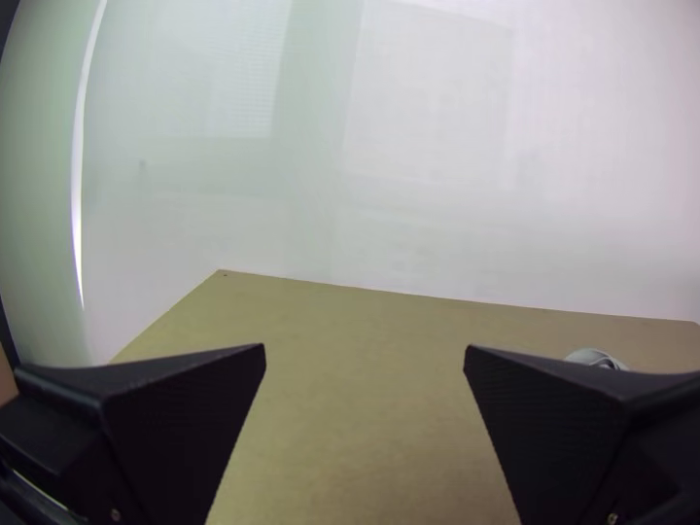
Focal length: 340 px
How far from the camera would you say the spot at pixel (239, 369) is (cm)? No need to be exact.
Somewhere near 9 centimetres.
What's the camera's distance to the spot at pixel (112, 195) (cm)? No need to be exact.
About 55 centimetres from the camera.
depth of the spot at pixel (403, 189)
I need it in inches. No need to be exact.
Estimated at 21 inches.
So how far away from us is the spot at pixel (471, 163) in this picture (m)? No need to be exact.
0.52 metres.
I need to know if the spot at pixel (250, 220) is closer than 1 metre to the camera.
Yes
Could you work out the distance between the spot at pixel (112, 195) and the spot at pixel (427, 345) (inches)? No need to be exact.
The distance is about 25 inches.
